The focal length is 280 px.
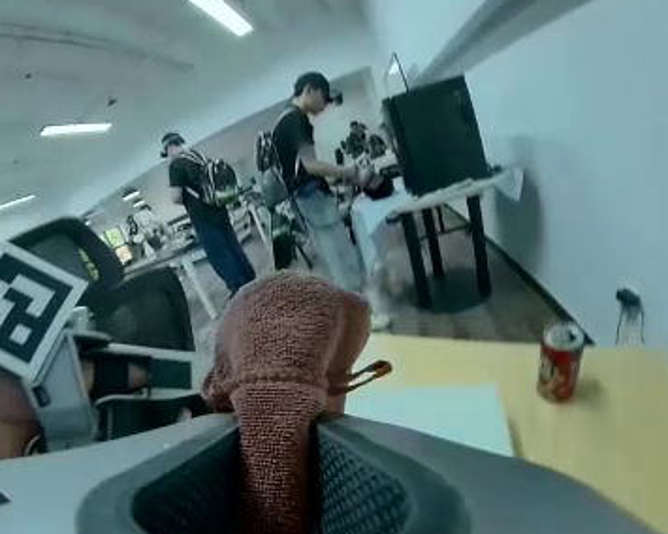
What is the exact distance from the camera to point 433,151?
1317 millimetres

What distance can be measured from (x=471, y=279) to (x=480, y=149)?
3.388 feet

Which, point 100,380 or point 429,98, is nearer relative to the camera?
point 100,380

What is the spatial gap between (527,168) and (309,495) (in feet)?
5.962

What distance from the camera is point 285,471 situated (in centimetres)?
8.1

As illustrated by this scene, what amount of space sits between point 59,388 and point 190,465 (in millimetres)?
110

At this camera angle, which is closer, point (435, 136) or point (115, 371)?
point (115, 371)

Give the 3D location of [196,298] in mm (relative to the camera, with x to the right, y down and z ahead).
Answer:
(-1750, 403, 3344)

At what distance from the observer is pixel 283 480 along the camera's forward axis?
8.0 centimetres

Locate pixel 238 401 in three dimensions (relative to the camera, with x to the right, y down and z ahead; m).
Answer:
(-0.032, 0.047, 0.089)

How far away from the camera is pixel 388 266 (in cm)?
271.5

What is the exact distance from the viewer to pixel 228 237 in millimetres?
2652

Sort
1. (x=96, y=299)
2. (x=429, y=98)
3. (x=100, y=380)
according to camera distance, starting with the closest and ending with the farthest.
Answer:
(x=100, y=380)
(x=96, y=299)
(x=429, y=98)

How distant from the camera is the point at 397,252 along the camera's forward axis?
2.939 m

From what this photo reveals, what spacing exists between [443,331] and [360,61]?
4414mm

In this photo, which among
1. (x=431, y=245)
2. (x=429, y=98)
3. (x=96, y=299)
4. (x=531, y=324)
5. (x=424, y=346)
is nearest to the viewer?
(x=96, y=299)

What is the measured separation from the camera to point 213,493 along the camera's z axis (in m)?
0.069

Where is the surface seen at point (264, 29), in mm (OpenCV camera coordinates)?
(-958, -3823, 3667)

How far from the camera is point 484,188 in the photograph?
130.8cm

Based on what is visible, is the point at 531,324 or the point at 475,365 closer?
the point at 475,365

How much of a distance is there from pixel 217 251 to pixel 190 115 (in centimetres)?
326.0

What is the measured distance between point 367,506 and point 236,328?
0.247 ft

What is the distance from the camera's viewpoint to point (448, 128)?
49.81 inches
